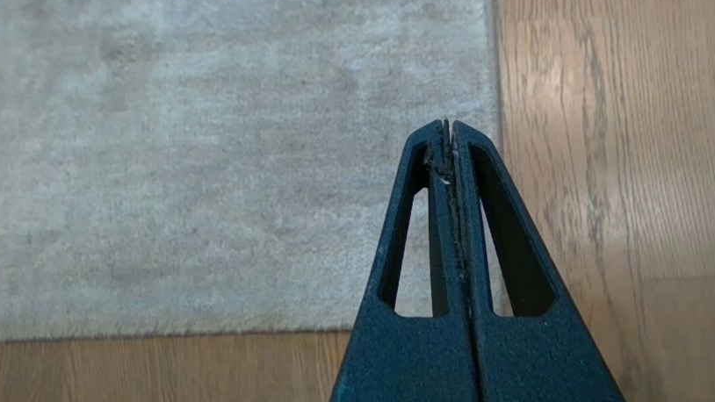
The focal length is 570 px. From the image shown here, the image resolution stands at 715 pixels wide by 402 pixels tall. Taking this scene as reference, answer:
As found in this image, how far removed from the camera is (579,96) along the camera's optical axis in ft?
2.056

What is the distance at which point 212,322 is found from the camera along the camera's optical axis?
0.648 metres

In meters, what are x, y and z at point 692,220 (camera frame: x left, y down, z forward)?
(-0.368, 0.022, 0.602)

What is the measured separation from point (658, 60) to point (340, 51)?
364mm

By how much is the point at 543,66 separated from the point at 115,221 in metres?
0.520

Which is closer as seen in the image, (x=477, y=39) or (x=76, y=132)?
(x=477, y=39)

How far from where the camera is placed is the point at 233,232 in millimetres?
652

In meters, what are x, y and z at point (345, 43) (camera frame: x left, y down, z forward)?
(0.013, -0.182, 0.653)

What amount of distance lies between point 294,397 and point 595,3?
56.1cm

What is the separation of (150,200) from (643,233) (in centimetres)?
55.3

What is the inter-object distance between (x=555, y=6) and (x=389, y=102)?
0.225 meters

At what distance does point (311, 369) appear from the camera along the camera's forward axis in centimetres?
63.9

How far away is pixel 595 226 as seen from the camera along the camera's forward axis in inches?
24.18

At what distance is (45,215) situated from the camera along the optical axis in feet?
2.236

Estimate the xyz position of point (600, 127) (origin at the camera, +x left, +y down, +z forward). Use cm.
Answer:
(-27.4, -8.2, 62.2)

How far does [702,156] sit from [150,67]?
640 millimetres

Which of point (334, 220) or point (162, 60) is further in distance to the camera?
point (162, 60)

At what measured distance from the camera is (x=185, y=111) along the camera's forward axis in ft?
2.200

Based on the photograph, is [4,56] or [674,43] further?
[4,56]

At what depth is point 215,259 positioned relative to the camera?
2.139 ft

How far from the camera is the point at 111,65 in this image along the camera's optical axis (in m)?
0.686
